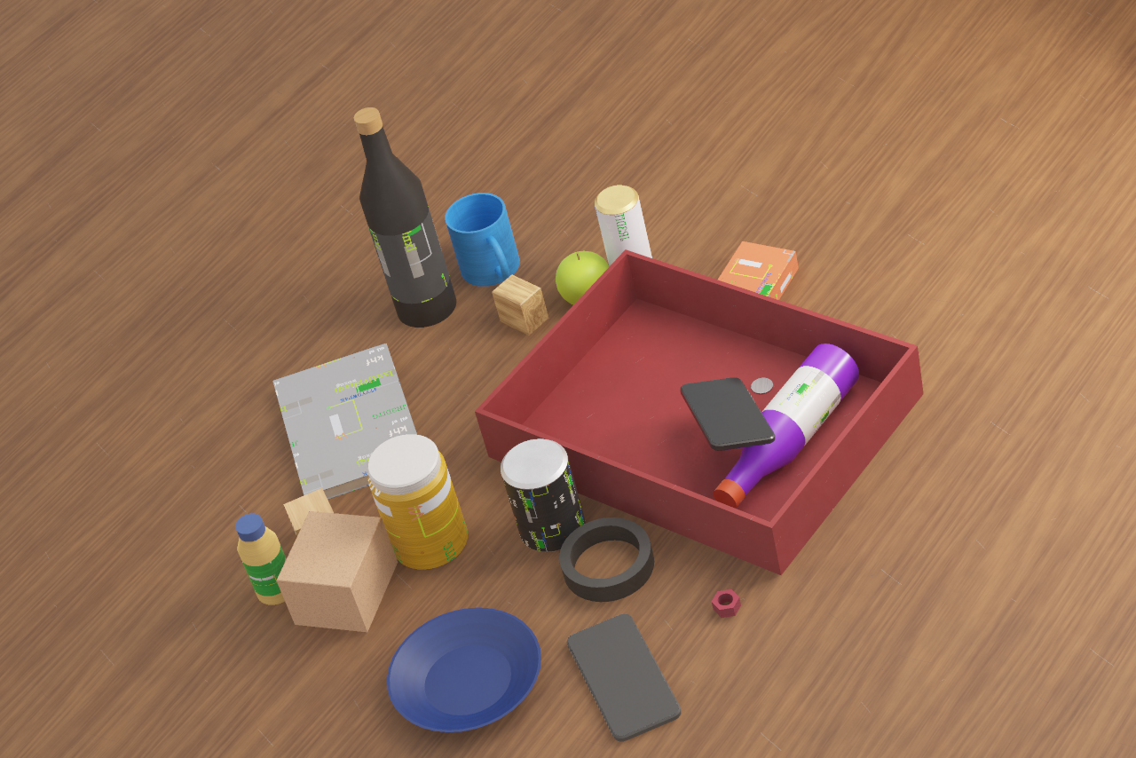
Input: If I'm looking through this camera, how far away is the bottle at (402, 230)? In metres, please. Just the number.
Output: 2.76
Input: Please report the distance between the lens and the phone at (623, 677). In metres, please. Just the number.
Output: 2.39
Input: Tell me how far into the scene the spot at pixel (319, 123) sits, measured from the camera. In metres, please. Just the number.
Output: 3.21
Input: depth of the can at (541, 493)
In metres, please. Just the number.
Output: 2.48
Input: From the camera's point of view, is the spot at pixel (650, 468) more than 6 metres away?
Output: no
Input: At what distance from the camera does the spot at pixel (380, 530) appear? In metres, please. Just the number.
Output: 2.53
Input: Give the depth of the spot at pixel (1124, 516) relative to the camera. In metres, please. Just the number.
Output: 2.43
